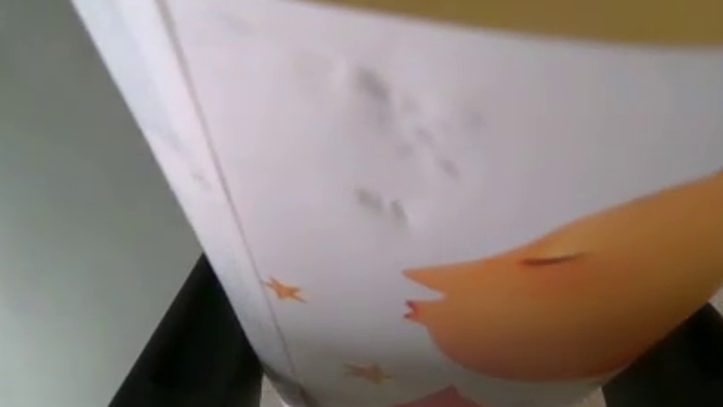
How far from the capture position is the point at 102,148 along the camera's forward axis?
52.47 inches

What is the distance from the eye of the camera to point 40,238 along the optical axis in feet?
4.332

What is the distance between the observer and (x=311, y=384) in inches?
3.50

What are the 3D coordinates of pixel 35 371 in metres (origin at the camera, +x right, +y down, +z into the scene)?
(-0.695, 0.359, 1.241)

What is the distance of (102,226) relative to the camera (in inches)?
50.17

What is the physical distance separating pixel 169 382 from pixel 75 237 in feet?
4.419

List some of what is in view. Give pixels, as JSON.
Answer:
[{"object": "label", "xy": [516, 222]}]

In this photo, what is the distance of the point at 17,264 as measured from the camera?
132.4 cm

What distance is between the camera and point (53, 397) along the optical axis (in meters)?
1.212

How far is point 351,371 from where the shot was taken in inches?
3.20

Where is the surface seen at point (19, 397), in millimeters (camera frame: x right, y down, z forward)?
(-731, 414, 1240)

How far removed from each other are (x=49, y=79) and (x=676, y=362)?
5.191 ft

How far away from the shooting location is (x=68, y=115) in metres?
1.376

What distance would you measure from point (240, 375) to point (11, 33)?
67.32 inches
